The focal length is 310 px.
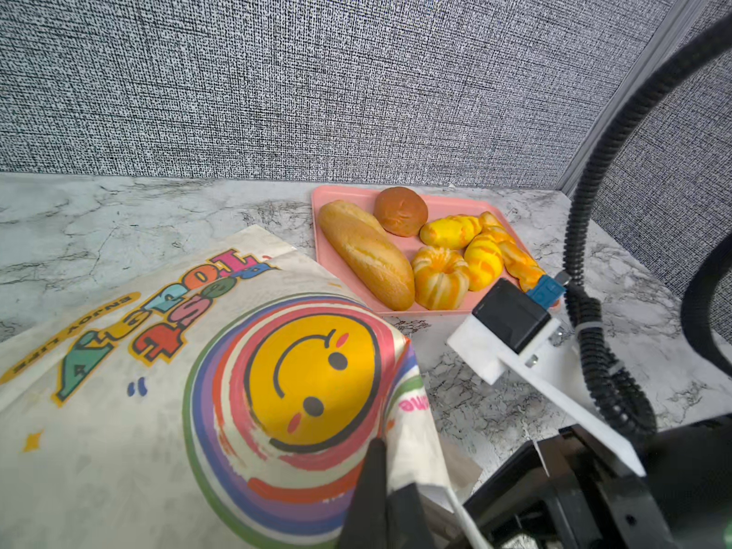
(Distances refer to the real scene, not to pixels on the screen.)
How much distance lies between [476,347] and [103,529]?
15.1cm

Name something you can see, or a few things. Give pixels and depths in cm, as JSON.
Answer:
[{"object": "paper bag", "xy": [121, 428], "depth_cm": 11.8}]

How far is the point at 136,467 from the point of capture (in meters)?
0.110

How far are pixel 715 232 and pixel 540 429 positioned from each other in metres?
0.584

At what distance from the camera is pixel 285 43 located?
0.461 meters

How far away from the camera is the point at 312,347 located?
0.122 meters

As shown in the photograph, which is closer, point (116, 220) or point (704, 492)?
point (704, 492)

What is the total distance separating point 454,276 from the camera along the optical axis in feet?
1.332

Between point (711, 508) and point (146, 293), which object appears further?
point (146, 293)

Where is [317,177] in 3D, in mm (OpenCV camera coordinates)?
(-91, -175, 604)

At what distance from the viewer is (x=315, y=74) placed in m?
0.498

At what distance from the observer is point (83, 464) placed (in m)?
0.113

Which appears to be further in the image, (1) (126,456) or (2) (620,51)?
(2) (620,51)

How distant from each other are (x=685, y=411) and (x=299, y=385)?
553 millimetres

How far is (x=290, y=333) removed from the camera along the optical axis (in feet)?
0.421

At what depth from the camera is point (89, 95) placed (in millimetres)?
439

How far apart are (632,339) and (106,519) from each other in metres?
0.622

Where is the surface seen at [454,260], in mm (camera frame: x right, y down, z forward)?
(127, -18, 428)
